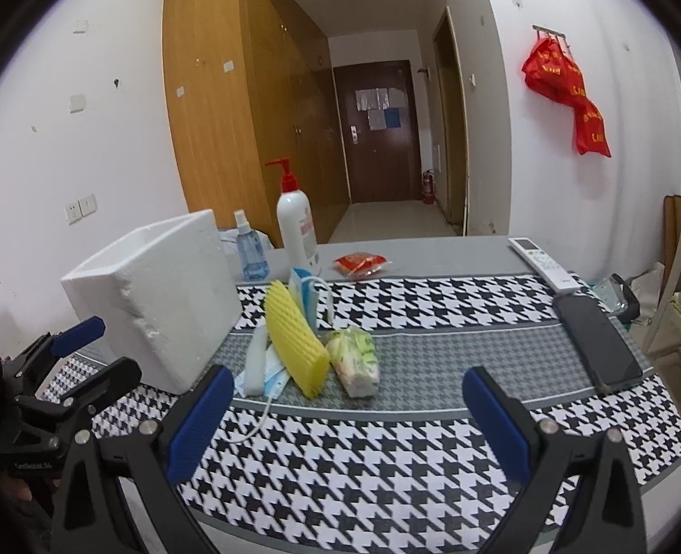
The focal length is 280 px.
The camera sees the spot at pixel (x=470, y=126) at a depth of 154.3 centimeters.
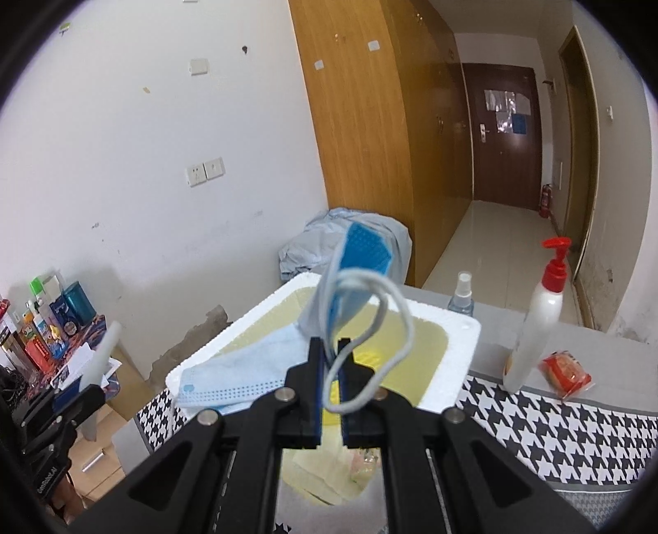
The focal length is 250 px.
The camera sees the spot at pixel (x=420, y=173) at a depth of 127.8 centimeters.
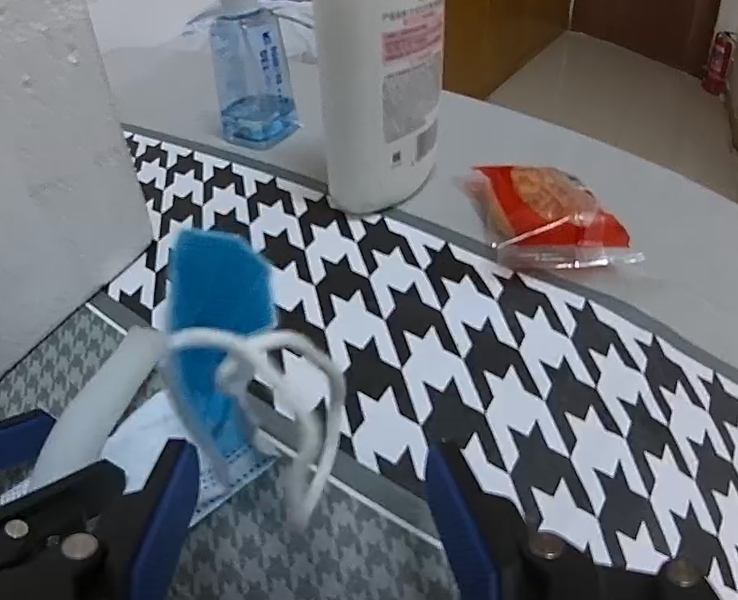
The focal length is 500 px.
The camera sees the spot at pixel (x=660, y=574) at a depth of 6.5 centimeters.
